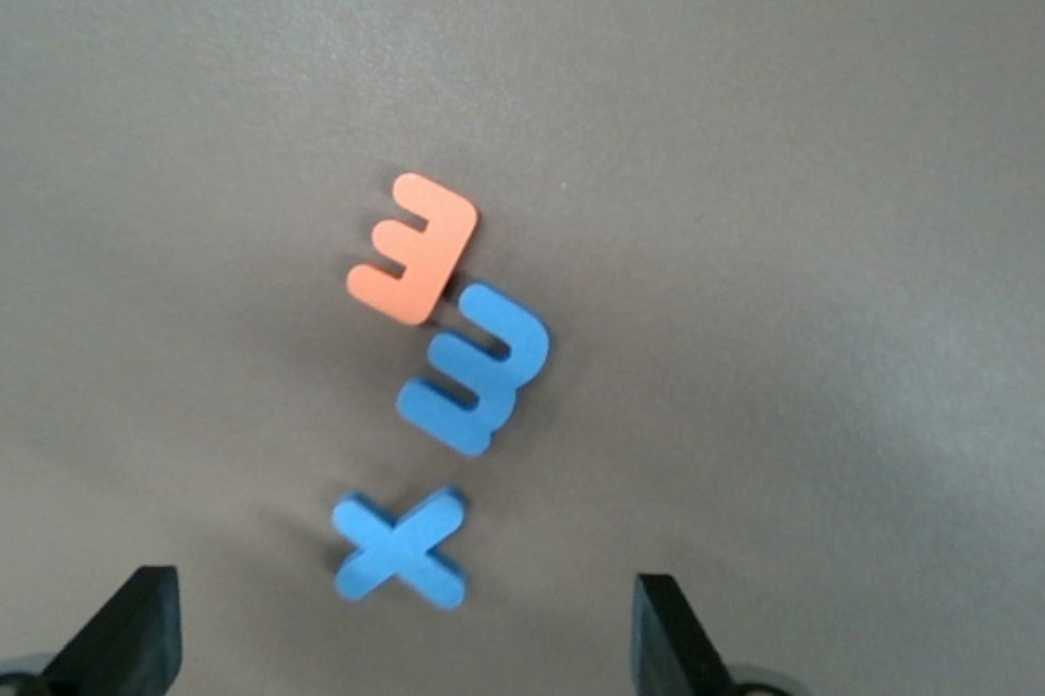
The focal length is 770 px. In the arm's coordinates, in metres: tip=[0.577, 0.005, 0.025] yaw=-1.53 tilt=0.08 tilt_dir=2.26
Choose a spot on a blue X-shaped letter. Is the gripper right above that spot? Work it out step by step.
Blue X-shaped letter: pixel (399, 547)
Spot straight below the gripper: (420, 556)
Offset right in the picture: about -0.005 m
Offset up in the picture: about 0.002 m
Picture right, in the arm's axes = (cos(yaw), sin(yaw)) = (cos(-1.53), sin(-1.53)) = (0.041, -0.999)
Picture up, in the arm's axes = (-sin(yaw), cos(yaw)) = (0.999, 0.041)
Move = offset right * picture right + offset up * picture up = -0.005 * (0.041, -0.999) + 0.002 * (0.999, 0.041) = (0.002, 0.005) m
New position = tip + move = (0.577, 0.005) + (0.002, 0.005) = (0.579, 0.010) m
Length of the move = sqrt(0.002^2 + 0.005^2) = 0.005 m
Lined up (within 0.02 m)? 0.005 < 0.02, so yes
